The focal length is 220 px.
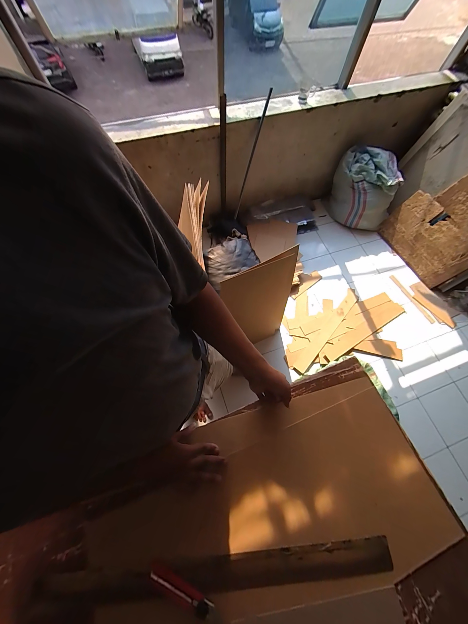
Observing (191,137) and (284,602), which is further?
(191,137)

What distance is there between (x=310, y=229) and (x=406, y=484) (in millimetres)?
1929

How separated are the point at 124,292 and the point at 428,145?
260.1cm

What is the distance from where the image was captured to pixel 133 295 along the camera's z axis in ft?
0.689

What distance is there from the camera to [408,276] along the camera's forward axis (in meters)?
1.879

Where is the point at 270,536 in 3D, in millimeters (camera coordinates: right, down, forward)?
(79, 491, 485)

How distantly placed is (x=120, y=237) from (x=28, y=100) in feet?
0.303

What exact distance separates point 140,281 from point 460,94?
2628 millimetres

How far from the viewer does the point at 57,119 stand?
150 mm

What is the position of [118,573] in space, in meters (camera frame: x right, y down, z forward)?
(-0.240, 0.543, 0.461)

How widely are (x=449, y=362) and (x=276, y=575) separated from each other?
6.231 feet

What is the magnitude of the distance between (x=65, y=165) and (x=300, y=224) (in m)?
2.070

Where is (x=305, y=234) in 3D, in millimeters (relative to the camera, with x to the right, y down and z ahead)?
(662, -718, 2064)

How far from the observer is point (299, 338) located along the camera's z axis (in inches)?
63.91

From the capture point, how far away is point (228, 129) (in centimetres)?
141.5

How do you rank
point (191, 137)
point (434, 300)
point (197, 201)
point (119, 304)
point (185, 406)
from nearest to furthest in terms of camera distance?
point (119, 304) → point (185, 406) → point (197, 201) → point (191, 137) → point (434, 300)

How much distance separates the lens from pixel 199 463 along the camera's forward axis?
507 millimetres

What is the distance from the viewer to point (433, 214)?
68.33 inches

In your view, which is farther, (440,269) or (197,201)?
(440,269)

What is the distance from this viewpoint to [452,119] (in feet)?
5.331

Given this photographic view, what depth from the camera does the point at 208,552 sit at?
0.475 meters

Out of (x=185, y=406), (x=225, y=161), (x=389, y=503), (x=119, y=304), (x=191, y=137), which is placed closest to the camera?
(x=119, y=304)

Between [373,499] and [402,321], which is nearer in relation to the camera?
[373,499]
